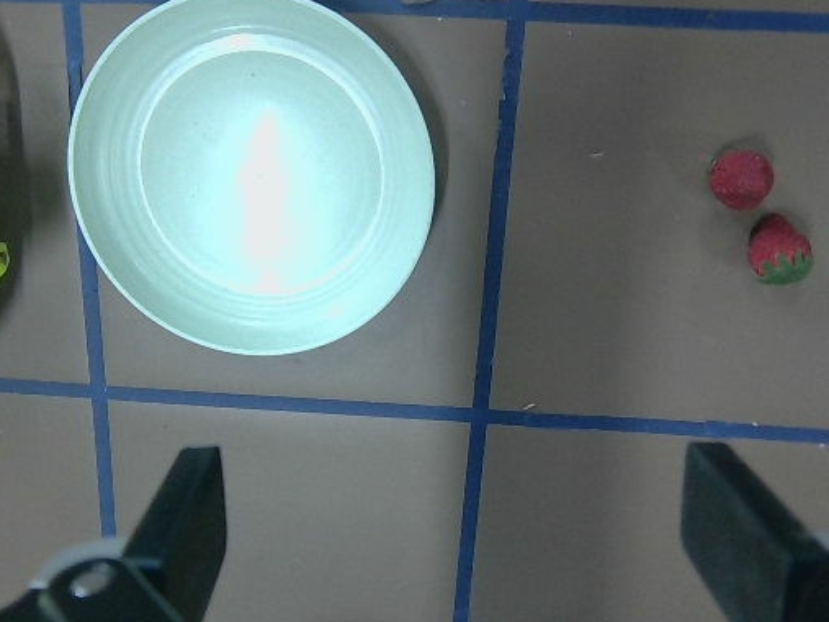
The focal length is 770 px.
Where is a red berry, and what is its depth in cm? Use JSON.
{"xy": [741, 174], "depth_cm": 40.0}
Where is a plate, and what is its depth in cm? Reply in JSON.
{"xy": [250, 171], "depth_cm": 43.0}
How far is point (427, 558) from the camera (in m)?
0.51
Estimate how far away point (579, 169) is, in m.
0.43
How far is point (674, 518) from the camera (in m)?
0.49
